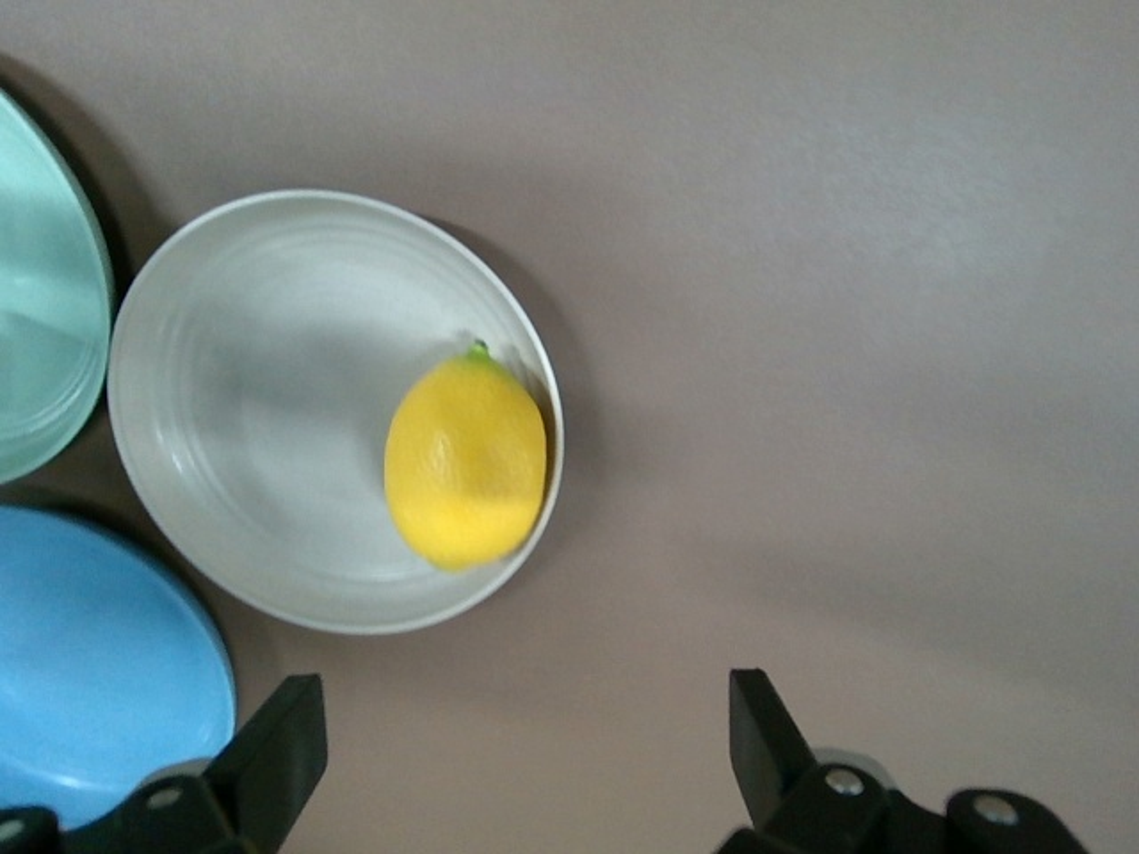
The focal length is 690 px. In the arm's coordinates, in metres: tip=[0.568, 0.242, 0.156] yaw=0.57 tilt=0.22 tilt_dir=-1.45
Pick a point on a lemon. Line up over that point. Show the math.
Lemon: at (465, 452)
Spot straight below the gripper: (579, 451)
Error right in the image: about -0.037 m
Error up in the image: about 0.022 m
Image right, in the arm's axes = (cos(yaw), sin(yaw)) = (cos(0.57), sin(0.57)) = (0.842, 0.540)
Image up, in the arm's axes = (-sin(yaw), cos(yaw)) = (-0.540, 0.842)
Move = error right * image right + error up * image up = -0.037 * (0.842, 0.540) + 0.022 * (-0.540, 0.842) = (-0.043, -0.001) m
Goal = tip + move = (0.568, 0.242) + (-0.043, -0.001) = (0.525, 0.241) m
Distance to move = sqrt((-0.043)^2 + (-0.001)^2) = 0.043 m
Lined up before moving (within 0.02 m)? 0.043 >= 0.02, so no
